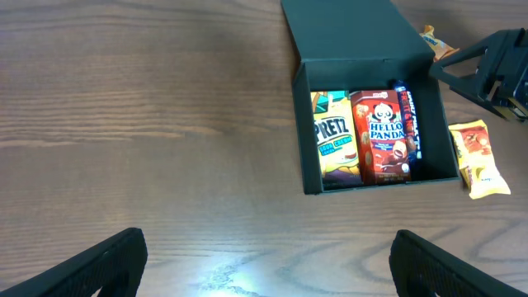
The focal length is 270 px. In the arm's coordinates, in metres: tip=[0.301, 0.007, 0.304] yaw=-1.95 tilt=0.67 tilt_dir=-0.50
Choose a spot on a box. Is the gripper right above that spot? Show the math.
Box: pixel (361, 49)
Going straight down, the gripper lands at: (244, 214)
Error right in the picture ≈ 0.161 m
Error up in the picture ≈ 0.239 m
Picture right, in the arm's axes = (cos(yaw), sin(yaw)) = (cos(-1.95), sin(-1.95)) = (-0.370, -0.929)
Picture up, in the arm's axes = (-sin(yaw), cos(yaw)) = (0.929, -0.370)
Move = error right · picture right + error up · picture up = 0.161 · (-0.370, -0.929) + 0.239 · (0.929, -0.370) = (0.162, -0.238) m
Goal = tip + move = (0.301, 0.007) + (0.162, -0.238) = (0.463, -0.231) m
Length of the move = √(0.162² + (-0.238)²) = 0.288 m
Lined up (within 0.02 m)? 0.288 ≥ 0.02, so no
